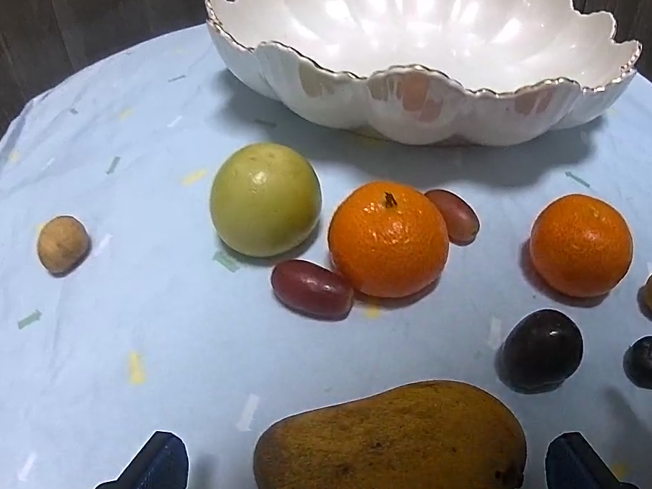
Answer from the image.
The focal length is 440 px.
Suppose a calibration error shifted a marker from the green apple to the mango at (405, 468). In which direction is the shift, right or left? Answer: Right
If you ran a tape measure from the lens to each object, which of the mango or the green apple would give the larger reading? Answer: The green apple
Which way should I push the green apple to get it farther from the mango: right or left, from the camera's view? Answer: Left
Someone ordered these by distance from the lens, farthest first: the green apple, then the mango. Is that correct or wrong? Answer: Correct
